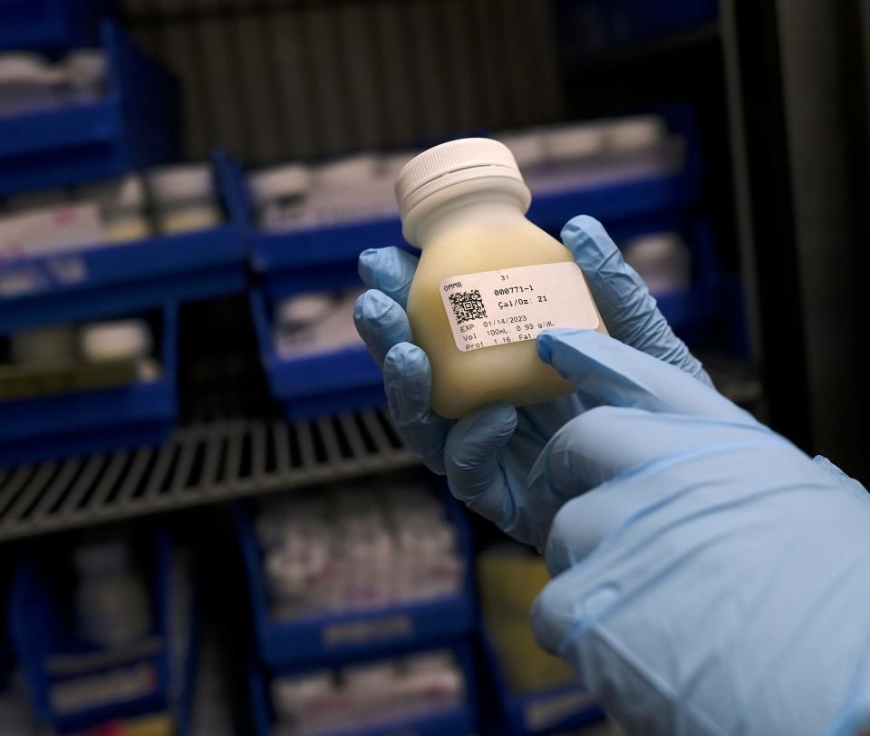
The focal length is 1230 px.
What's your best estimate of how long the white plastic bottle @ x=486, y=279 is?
9.4 cm

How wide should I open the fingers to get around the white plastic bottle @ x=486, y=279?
5.8 cm

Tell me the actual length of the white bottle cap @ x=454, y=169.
4.3 cm

